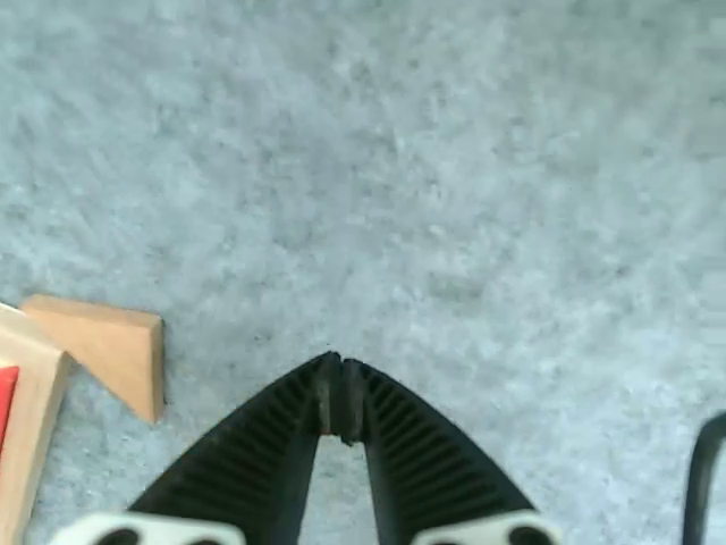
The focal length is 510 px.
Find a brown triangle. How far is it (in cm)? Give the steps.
Location: (103, 344)
Edges: (85, 366), (135, 310)
Size in the image = √((135 - 85)² + (366 - 310)²) = 75 px
Real size ≈ 2.0 cm
Depth = focal length × real size / size in the image = 510 × 2.0 / 75 = 13.6 cm
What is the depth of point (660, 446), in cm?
15.2
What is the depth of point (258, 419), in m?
0.098
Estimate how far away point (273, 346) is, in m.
0.142
